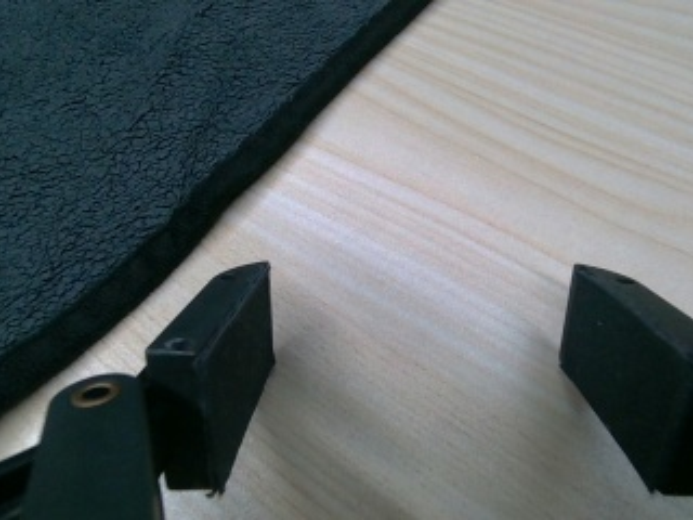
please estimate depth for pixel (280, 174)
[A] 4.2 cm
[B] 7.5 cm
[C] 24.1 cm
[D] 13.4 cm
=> [D]
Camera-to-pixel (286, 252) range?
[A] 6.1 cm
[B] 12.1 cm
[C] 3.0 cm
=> [B]
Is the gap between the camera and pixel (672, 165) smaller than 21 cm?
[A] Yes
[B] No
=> [A]
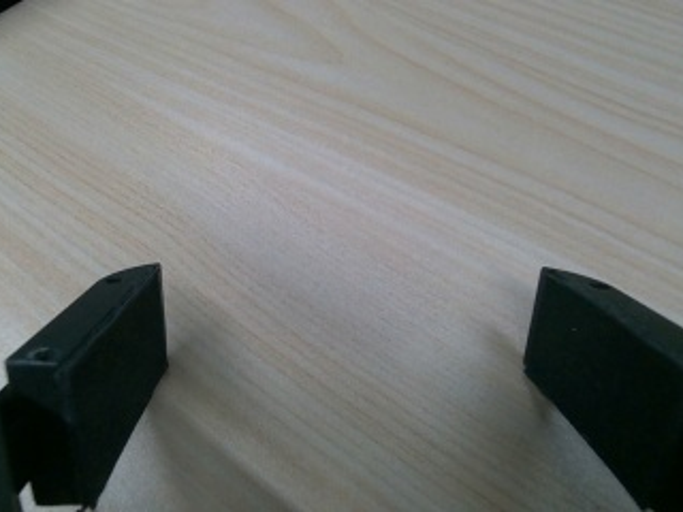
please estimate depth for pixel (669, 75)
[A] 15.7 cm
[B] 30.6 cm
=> [A]
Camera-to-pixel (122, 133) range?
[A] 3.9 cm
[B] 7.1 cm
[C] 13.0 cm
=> [C]
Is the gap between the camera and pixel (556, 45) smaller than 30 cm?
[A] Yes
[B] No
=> [A]
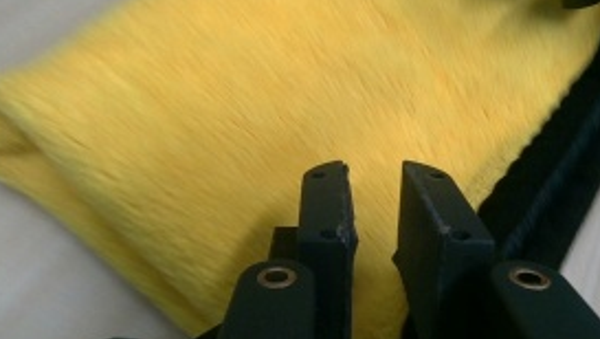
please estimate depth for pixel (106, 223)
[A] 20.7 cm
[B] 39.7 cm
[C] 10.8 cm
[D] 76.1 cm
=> [C]
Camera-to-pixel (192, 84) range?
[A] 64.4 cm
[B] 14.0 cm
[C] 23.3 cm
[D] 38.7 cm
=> [B]
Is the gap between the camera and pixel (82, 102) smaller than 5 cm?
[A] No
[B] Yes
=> [A]
